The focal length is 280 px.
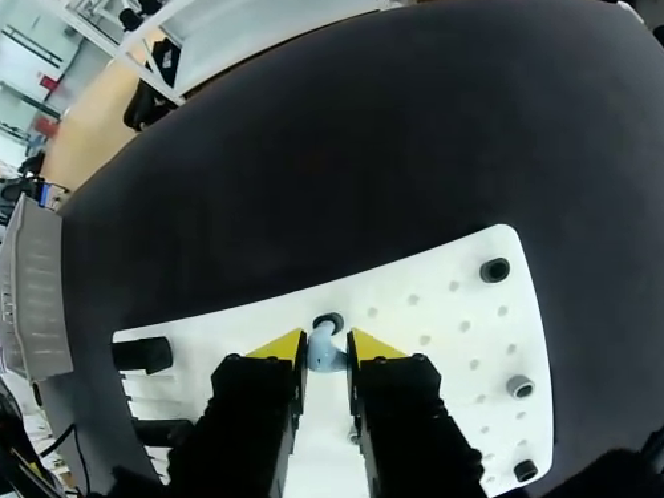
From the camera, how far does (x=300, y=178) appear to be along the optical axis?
0.157m

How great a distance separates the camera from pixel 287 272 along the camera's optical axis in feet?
0.494

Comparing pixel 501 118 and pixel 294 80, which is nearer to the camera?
pixel 501 118

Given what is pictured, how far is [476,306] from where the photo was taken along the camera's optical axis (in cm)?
11.7

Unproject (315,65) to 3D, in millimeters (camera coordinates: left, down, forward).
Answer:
(12, -129, 168)

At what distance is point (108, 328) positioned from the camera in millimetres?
191

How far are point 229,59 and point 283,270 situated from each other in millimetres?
1318

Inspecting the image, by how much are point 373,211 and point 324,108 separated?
2.97 inches

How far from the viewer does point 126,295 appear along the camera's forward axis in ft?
0.612

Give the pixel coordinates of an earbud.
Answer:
[324,333]

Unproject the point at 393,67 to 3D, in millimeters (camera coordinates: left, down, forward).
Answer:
(-40, -118, 152)

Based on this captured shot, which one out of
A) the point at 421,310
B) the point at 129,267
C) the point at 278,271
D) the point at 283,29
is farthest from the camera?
the point at 283,29

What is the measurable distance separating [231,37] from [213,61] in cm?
16.7

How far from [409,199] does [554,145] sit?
0.100 metres

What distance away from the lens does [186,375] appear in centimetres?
15.4

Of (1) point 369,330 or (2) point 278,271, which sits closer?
(1) point 369,330

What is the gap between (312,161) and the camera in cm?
15.6

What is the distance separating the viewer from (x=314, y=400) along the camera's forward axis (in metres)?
0.131
